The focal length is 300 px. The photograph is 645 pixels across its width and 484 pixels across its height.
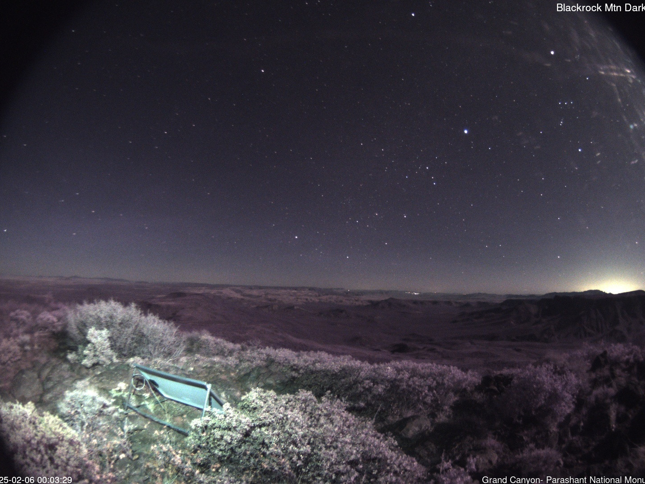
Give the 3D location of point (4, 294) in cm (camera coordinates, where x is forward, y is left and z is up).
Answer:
(1559, 1600, -269)

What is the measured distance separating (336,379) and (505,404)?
12.8 feet

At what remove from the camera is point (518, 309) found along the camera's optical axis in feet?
150

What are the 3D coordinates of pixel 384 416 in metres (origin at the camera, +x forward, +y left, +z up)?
(6.32, -1.30, -3.68)

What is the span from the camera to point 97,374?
24.7 ft

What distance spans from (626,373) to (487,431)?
9.24 ft

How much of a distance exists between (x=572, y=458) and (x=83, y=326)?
12.0 meters

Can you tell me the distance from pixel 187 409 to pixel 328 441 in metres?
2.97

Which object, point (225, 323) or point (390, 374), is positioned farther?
point (225, 323)

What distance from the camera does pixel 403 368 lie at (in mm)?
9012

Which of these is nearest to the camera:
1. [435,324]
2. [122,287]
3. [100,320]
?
[100,320]

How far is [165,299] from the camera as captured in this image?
40561 mm

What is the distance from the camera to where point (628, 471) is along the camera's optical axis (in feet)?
12.1

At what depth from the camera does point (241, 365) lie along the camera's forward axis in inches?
343

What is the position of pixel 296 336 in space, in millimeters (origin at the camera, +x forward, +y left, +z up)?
(26284, 2236, -8299)

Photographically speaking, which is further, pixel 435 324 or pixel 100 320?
pixel 435 324

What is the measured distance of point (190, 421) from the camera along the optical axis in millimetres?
5747

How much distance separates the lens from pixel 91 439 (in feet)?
15.9

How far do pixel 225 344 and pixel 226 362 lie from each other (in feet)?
9.91

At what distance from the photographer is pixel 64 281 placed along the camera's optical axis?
69.8m

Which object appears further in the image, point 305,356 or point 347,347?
point 347,347

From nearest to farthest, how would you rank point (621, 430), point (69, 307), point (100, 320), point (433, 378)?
1. point (621, 430)
2. point (433, 378)
3. point (100, 320)
4. point (69, 307)

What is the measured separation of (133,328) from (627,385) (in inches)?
468
